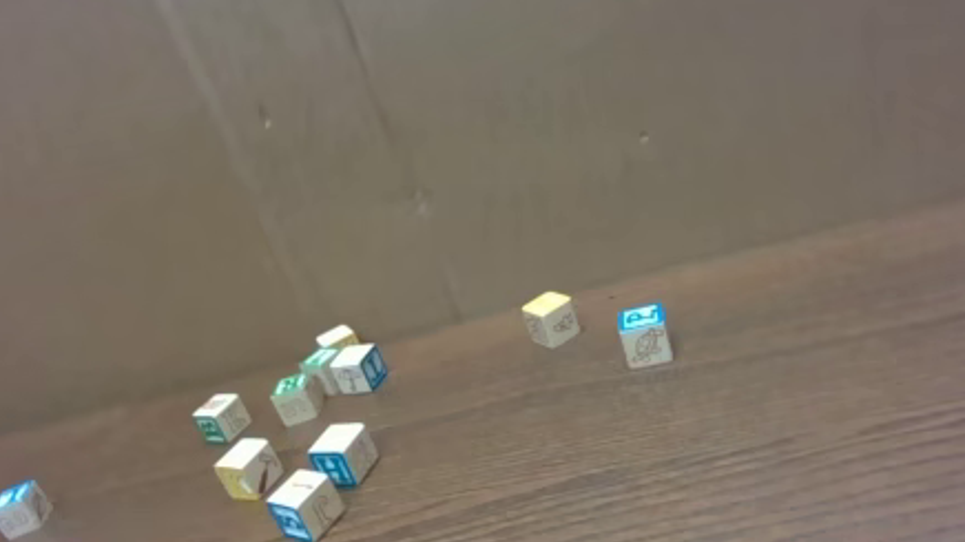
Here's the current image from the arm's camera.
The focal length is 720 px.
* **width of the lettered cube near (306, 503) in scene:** 1.7 inches
